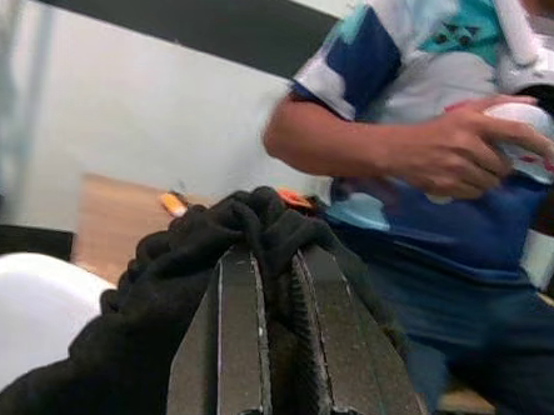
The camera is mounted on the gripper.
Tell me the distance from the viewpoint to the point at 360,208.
Maybe 77.0 centimeters.

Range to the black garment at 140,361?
The camera is 11.9 centimeters from the black garment at 140,361.

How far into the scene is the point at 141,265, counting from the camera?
The point at 141,265 sits about 13.0 centimeters away.

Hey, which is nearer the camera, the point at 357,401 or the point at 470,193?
Pretty sure it's the point at 357,401.

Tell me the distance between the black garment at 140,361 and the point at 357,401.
About 6.8 centimeters apart.

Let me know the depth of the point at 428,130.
Its depth is about 55.3 centimeters.

